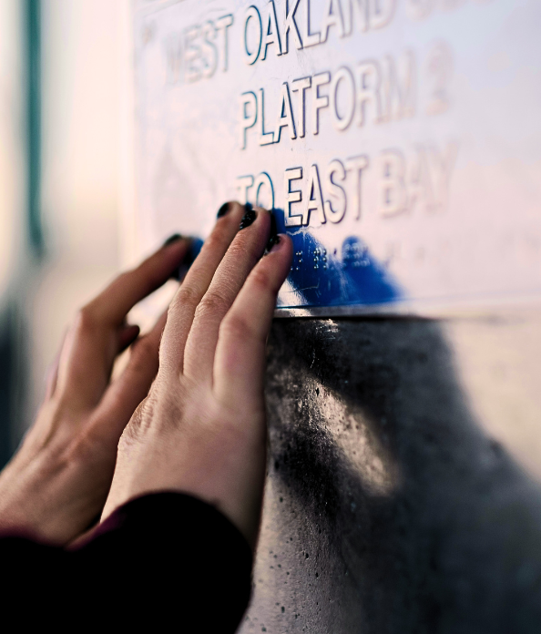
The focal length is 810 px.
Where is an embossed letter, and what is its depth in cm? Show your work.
Position in the image: (369, 90)
Edge pixels: (362, 125), (369, 62)
Size in the image = sqrt((369 - 362)^2 + (125 - 62)^2) = 63 px
Actual size ≈ 2.8 cm
Depth = focal length * actual size / size in the image = 810 * 2.8 / 63 = 36.0 cm
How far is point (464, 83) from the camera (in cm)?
32.8
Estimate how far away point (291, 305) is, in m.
0.399
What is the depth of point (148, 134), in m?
0.498
